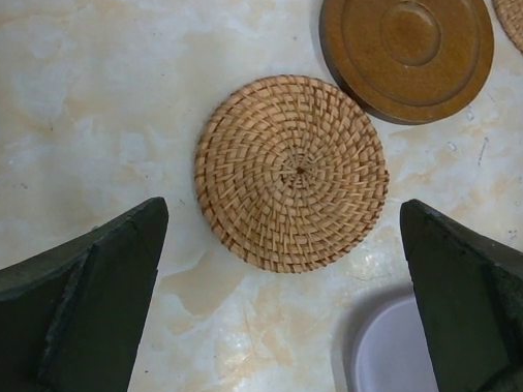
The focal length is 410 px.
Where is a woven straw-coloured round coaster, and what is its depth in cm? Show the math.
Location: (293, 175)
Edge pixels: (240, 89), (339, 256)
Span in the image = √((339 − 240)² + (256 − 89)²) = 194 px
True span ≈ 10.6 cm
Depth = focal length × true span ÷ span in the image = 410 × 10.6 ÷ 194 = 22.4 cm
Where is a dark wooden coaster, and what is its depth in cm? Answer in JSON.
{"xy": [405, 25], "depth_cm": 24.0}
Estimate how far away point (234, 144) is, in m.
0.215
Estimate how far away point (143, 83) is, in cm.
21.3
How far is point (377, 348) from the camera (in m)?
0.219
